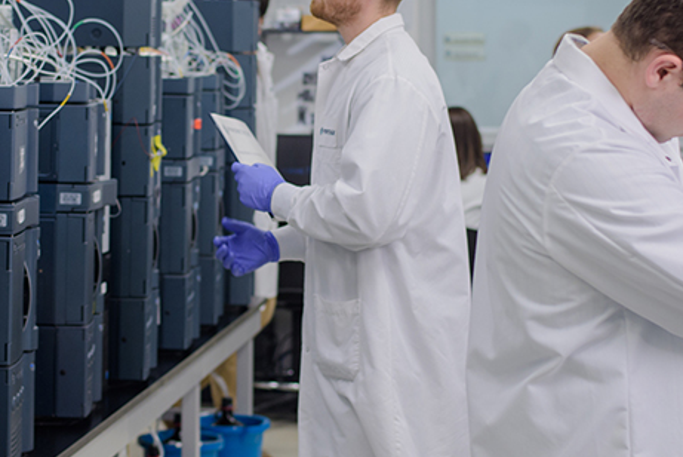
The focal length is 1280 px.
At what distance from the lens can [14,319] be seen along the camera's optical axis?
2.30 m

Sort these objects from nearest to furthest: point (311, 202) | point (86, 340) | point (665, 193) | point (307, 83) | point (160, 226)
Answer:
point (665, 193) < point (311, 202) < point (86, 340) < point (160, 226) < point (307, 83)

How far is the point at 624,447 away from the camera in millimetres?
1489

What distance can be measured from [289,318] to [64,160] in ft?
9.42

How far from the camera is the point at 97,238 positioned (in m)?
2.75

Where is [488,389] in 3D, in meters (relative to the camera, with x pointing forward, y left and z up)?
(1.61, -0.18, -0.20)

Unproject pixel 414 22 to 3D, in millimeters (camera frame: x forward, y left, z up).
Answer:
(6725, -379, 1077)

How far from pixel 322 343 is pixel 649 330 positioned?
0.95m

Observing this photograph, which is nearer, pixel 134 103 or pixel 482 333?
pixel 482 333

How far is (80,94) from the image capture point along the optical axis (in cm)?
264

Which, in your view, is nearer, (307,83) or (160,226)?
(160,226)

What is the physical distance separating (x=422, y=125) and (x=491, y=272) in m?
0.72

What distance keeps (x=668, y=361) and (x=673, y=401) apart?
5cm

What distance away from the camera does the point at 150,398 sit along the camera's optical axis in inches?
122

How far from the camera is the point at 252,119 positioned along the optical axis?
4.32 metres

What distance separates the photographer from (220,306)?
4022 mm

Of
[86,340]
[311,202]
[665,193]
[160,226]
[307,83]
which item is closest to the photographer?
[665,193]

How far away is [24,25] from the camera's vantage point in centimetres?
283

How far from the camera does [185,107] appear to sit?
135 inches

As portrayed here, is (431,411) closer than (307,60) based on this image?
Yes

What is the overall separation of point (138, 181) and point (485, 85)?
12.7 ft

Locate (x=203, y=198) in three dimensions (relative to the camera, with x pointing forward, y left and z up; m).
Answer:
(3.90, 0.42, 0.09)

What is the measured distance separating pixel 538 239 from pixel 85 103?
1.40 m
